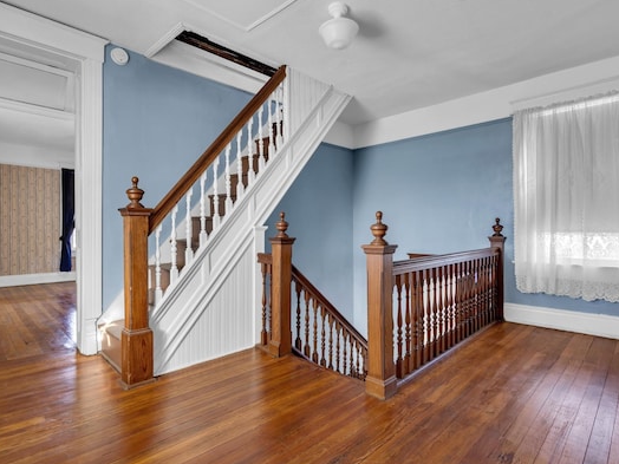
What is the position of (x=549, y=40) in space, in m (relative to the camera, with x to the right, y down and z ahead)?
(1.96, -1.56, 2.94)

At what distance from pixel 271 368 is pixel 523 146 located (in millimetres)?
3282

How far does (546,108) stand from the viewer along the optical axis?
3530 millimetres

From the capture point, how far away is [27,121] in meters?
5.20

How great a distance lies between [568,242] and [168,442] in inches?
144

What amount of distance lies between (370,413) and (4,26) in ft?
11.4

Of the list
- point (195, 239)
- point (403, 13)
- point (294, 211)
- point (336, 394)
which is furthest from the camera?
point (294, 211)

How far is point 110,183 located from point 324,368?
227 centimetres

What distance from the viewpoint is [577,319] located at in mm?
3413

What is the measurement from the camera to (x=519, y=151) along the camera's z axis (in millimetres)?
3709

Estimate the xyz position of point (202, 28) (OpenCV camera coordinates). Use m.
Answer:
(-0.82, -1.56, 2.77)

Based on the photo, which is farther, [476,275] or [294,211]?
[294,211]

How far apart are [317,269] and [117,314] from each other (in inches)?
102

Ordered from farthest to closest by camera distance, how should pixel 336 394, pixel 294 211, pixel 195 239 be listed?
1. pixel 294 211
2. pixel 195 239
3. pixel 336 394

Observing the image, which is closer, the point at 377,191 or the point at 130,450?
the point at 130,450

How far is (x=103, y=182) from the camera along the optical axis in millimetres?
2925

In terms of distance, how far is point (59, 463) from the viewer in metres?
1.51

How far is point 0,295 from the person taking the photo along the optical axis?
5493mm

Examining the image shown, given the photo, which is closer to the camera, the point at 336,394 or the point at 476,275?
the point at 336,394

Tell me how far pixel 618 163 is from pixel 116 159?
4315 millimetres

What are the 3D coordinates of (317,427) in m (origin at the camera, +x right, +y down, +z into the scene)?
(0.04, 0.98, 1.78)

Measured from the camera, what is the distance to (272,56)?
3.23 m

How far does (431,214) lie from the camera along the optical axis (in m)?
4.56
